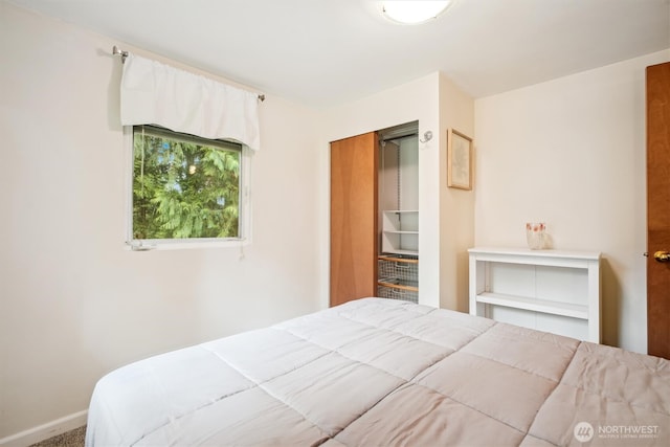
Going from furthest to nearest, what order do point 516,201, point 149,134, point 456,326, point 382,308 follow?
point 516,201 → point 149,134 → point 382,308 → point 456,326

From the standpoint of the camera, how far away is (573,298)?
93.7 inches

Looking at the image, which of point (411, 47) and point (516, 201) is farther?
point (516, 201)

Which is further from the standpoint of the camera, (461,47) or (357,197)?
(357,197)

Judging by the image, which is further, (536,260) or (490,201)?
(490,201)

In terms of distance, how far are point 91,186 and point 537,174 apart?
10.9 feet

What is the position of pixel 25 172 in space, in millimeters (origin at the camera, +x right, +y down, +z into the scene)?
(-1679, -278, 1638)

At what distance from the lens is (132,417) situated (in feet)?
2.64

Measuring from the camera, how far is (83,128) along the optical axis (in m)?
1.81

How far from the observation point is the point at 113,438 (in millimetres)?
774

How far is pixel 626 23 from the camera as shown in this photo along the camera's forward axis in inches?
71.1

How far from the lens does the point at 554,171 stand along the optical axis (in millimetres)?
2518

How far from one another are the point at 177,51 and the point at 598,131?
10.4 ft

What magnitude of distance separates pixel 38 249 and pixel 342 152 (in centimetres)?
241

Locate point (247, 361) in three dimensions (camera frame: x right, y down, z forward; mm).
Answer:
(-321, 508, 1109)

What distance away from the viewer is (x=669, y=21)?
1.79m

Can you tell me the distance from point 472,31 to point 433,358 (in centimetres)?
192

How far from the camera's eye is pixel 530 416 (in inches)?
31.1

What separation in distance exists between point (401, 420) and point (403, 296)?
2.18 metres

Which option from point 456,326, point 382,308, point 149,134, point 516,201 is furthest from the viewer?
point 516,201

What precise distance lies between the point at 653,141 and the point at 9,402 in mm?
3973

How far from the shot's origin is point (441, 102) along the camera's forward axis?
7.93 ft

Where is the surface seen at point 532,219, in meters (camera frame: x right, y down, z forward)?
(1.72, -0.04, 2.63)
